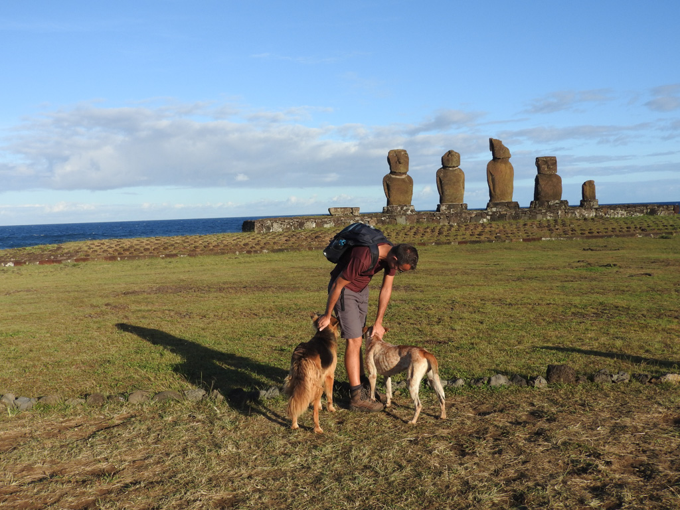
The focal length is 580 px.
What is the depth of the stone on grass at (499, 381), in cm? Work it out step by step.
Edges: (488, 382), (508, 378)
Real size: about 20.1 cm
Size in the image = sqrt((508 - 488)^2 + (382 - 378)^2) = 20 px
Distance = focal length * real size / size in the image = 580 * 20.1 / 20 = 582.9 cm
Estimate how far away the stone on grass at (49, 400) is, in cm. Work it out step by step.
Edges: (38, 400), (60, 400)
Real size: about 20.6 cm
Size in the image = 60 - 38 = 22 px
Distance = focal length * real size / size in the image = 580 * 20.6 / 22 = 543.1 cm
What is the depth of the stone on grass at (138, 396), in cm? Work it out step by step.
Edges: (127, 400), (150, 397)
Real size: about 21.9 cm
Size in the image = sqrt((150 - 127)^2 + (400 - 397)^2) = 23 px
Distance = focal length * real size / size in the image = 580 * 21.9 / 23 = 552.3 cm
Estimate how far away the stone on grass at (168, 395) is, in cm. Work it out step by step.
Edges: (152, 398), (182, 397)
Real size: about 29.0 cm
Size in the image = sqrt((182 - 152)^2 + (398 - 397)^2) = 30 px
Distance = focal length * real size / size in the image = 580 * 29.0 / 30 = 560.7 cm
